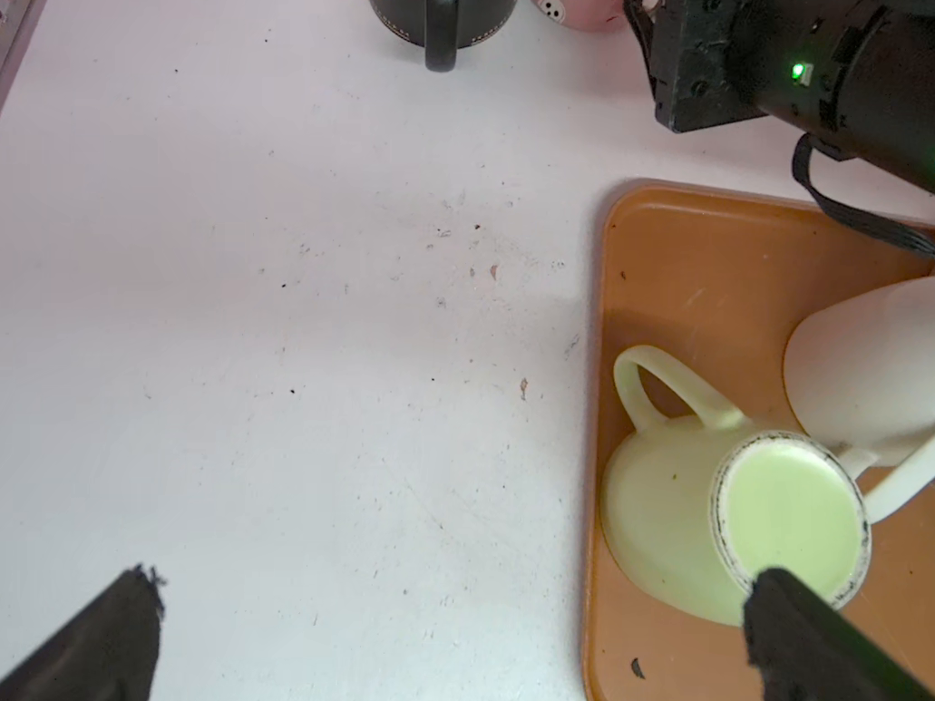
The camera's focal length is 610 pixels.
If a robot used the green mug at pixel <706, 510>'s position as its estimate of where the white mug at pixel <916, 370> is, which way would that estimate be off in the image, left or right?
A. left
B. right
A
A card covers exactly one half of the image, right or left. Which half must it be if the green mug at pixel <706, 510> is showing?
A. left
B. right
A
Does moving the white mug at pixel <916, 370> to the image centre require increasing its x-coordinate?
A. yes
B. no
B
